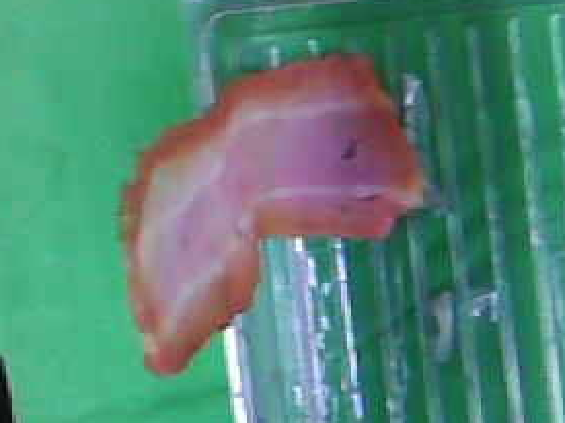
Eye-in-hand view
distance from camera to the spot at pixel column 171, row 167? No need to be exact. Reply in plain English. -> The spot at pixel column 171, row 167 appears at a camera distance of 0.19 m.
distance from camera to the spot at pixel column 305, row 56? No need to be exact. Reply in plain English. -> The spot at pixel column 305, row 56 appears at a camera distance of 0.27 m.
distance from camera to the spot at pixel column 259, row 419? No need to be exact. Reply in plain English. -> The spot at pixel column 259, row 419 appears at a camera distance of 0.28 m.
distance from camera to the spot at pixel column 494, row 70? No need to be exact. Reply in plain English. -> The spot at pixel column 494, row 70 appears at a camera distance of 0.27 m.
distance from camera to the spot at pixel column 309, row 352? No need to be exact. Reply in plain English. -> The spot at pixel column 309, row 352 appears at a camera distance of 0.28 m.
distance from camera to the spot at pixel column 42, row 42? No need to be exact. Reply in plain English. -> The spot at pixel column 42, row 42 appears at a camera distance of 0.27 m.
